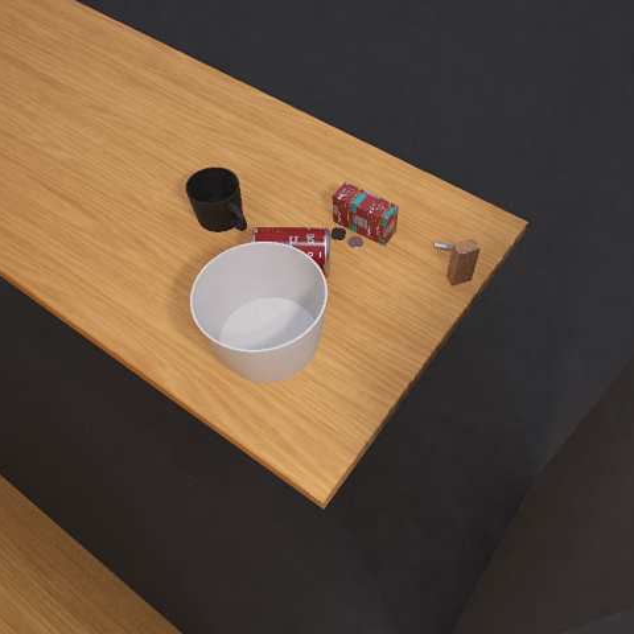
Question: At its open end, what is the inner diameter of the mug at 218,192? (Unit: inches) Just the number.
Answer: 3

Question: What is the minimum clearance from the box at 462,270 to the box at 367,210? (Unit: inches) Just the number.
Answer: 4

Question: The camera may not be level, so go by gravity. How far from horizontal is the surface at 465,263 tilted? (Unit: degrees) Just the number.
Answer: 90

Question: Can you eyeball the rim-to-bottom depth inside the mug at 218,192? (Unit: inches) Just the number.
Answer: 2

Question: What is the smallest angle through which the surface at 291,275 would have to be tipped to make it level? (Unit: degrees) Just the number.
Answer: 82

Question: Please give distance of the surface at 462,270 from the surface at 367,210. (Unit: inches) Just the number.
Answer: 7

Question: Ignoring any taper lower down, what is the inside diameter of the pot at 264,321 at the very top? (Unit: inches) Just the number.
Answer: 6

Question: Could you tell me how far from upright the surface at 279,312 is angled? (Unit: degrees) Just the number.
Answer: 90

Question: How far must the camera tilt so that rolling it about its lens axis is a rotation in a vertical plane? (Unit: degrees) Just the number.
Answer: 56

